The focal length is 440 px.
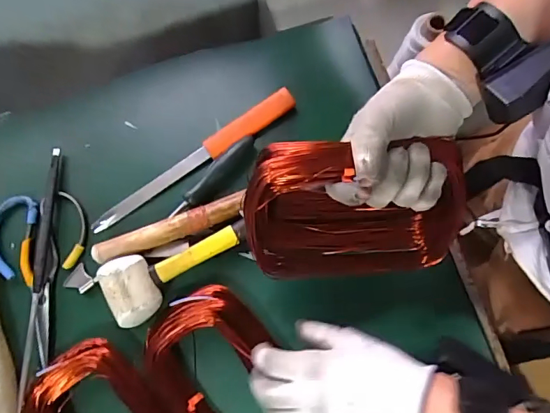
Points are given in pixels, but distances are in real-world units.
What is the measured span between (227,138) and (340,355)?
285 mm

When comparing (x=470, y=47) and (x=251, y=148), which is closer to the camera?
(x=470, y=47)

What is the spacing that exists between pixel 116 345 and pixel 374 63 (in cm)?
45.7

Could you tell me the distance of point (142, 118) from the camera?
0.537 m

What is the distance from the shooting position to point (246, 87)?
0.552 metres

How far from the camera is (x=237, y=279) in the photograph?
490mm

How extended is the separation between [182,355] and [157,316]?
5.0 centimetres

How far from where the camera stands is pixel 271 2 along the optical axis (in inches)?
31.44

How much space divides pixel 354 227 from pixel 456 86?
14.5cm

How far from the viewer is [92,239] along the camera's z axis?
0.508 meters

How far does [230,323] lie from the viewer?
44.9 cm

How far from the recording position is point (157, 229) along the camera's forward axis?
475 mm

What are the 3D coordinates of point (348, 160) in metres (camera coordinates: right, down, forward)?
(0.056, -0.035, 0.336)

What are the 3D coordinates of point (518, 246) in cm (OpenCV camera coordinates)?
(21.8, 3.6, 39.7)

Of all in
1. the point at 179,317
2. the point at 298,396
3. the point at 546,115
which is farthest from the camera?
the point at 179,317

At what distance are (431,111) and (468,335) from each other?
27.1 centimetres

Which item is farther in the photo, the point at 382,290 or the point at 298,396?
the point at 382,290

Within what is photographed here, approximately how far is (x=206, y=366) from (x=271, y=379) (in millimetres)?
132

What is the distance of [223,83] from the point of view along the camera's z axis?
0.540 metres

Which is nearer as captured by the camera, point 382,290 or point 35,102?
point 382,290

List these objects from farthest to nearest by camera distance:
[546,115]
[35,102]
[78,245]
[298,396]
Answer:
[35,102]
[78,245]
[298,396]
[546,115]

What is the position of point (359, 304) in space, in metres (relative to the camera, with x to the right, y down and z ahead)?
(0.092, 0.107, 0.484)

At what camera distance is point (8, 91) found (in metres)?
1.037
